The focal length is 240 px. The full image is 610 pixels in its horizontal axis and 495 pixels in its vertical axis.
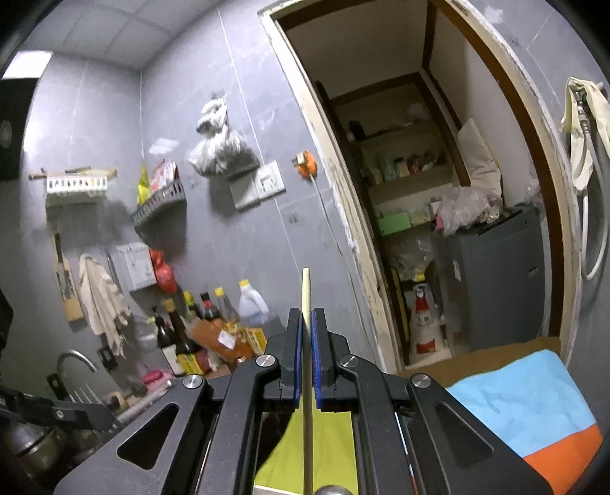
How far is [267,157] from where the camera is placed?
2.048 feet

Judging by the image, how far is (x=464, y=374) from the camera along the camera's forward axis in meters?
0.294

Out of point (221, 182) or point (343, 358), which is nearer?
point (343, 358)

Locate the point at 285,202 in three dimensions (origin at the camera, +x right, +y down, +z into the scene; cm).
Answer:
(-4.6, -14.3, 63.1)

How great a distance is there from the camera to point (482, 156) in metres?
0.998

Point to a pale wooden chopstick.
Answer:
[306, 301]

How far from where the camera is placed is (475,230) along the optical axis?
0.808m

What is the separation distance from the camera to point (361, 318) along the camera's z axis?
0.621 meters

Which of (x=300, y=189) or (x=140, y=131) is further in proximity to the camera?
(x=140, y=131)

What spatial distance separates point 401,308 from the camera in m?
1.470

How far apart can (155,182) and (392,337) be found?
95.5 centimetres

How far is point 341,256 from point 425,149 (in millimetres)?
1521

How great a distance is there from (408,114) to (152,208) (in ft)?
6.095

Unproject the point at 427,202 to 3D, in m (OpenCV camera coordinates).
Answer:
(0.985, -0.413, 1.638)

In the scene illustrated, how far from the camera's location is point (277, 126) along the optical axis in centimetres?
59.9

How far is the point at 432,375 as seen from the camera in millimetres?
338

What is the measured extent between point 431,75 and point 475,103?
60.1 cm

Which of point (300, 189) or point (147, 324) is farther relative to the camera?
point (147, 324)
